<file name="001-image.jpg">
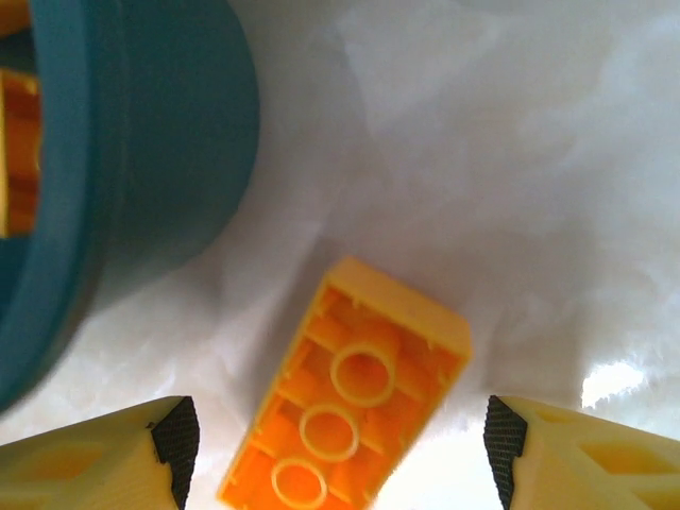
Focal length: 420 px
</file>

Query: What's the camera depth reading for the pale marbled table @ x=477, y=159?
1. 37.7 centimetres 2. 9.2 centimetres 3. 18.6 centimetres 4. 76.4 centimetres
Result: 2. 9.2 centimetres
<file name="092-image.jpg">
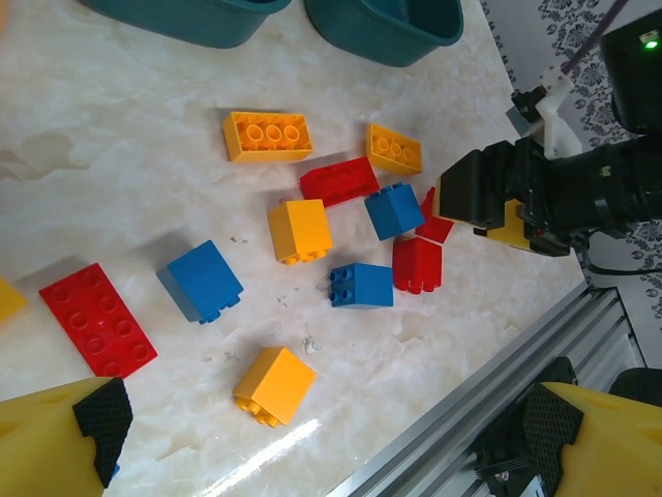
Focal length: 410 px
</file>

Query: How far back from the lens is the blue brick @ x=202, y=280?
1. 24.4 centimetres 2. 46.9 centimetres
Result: 1. 24.4 centimetres
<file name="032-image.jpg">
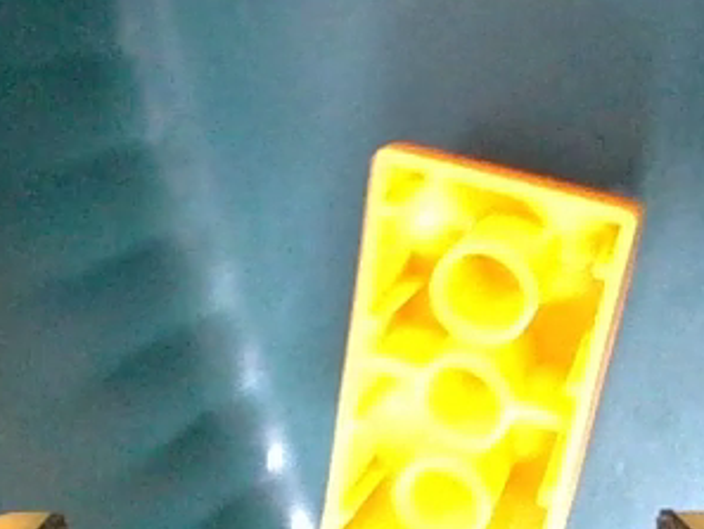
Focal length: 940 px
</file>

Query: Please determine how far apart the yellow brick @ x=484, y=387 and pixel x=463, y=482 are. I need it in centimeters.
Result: 1.4 centimetres
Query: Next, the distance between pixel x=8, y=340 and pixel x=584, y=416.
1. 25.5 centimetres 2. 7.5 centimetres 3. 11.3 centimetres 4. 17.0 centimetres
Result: 2. 7.5 centimetres
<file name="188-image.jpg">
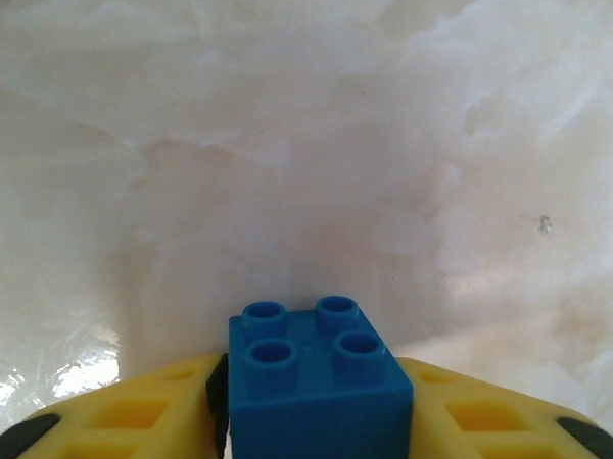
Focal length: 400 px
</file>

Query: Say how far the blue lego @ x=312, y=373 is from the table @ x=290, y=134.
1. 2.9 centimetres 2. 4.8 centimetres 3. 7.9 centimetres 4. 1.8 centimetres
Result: 2. 4.8 centimetres
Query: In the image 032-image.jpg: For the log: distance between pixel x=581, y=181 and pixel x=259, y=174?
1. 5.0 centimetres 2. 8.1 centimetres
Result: 1. 5.0 centimetres
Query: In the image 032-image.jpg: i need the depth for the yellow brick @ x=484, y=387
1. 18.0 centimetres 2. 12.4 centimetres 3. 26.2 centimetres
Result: 2. 12.4 centimetres
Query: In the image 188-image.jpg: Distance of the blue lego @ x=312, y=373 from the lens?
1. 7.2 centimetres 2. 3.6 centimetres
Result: 1. 7.2 centimetres
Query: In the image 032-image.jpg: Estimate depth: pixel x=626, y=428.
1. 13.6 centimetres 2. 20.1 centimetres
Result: 1. 13.6 centimetres
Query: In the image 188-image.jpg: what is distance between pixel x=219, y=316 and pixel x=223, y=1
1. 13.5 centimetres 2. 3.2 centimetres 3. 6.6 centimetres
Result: 3. 6.6 centimetres
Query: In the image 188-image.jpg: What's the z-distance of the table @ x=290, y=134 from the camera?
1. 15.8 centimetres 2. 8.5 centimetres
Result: 2. 8.5 centimetres
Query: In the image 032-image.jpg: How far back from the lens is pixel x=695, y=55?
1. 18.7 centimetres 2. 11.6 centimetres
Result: 2. 11.6 centimetres
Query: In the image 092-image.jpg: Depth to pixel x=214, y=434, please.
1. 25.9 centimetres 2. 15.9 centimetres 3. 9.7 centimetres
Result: 1. 25.9 centimetres
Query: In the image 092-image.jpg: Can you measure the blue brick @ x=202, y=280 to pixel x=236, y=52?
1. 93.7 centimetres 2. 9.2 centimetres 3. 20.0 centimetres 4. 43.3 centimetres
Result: 3. 20.0 centimetres
